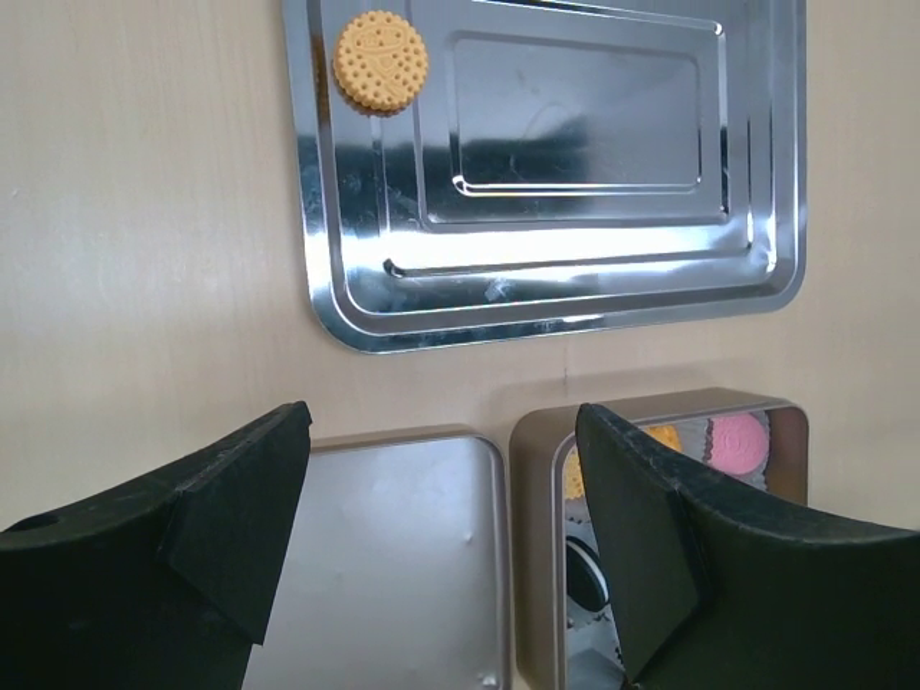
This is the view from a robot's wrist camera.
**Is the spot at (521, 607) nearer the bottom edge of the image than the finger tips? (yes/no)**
Yes.

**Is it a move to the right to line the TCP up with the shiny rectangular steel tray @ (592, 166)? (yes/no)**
Yes

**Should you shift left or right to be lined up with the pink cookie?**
Right, as far as I can tell.

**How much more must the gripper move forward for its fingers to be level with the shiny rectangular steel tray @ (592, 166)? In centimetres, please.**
Around 22.4 cm to go.

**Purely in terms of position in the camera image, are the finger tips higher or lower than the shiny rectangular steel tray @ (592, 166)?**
The finger tips are lower in the camera image.

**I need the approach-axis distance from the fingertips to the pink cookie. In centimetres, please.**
10.8 cm ahead.

